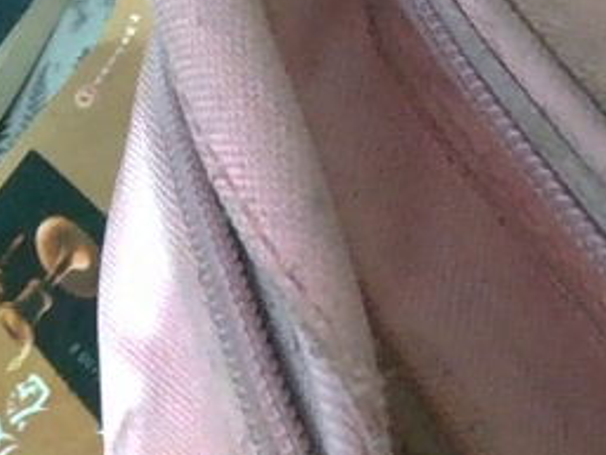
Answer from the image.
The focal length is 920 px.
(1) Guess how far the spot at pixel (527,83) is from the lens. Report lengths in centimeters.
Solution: 10.5 cm
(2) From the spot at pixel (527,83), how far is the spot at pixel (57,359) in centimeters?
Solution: 20.6 cm
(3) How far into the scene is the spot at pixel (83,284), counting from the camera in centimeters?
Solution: 28.3 cm
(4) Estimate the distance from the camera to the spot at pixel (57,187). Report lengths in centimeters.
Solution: 30.2 cm
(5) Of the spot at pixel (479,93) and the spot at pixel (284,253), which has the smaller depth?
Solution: The spot at pixel (284,253)
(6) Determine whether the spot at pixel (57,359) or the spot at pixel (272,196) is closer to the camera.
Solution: The spot at pixel (272,196)
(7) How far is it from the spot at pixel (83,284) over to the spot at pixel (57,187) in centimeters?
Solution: 3.8 cm
